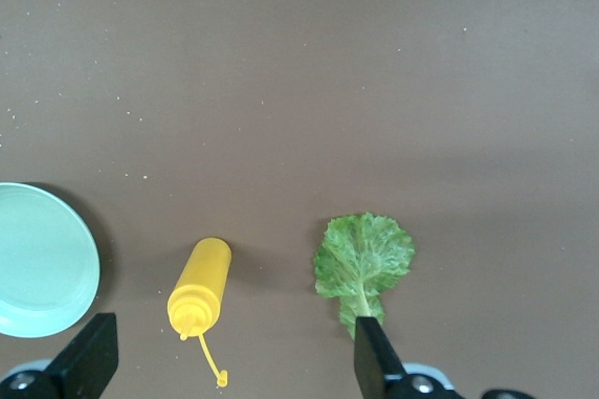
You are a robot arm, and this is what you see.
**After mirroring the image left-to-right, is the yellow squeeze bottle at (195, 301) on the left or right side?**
right

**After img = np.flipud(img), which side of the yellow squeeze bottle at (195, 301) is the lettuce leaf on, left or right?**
right

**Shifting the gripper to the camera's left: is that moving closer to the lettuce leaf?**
no

